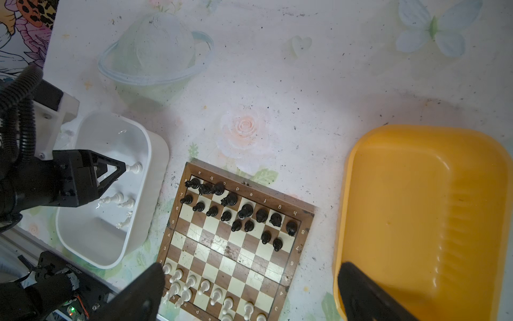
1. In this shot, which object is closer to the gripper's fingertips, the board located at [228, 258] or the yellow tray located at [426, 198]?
board
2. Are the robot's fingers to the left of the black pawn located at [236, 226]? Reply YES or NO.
NO
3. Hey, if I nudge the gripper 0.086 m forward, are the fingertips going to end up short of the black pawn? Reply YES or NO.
YES
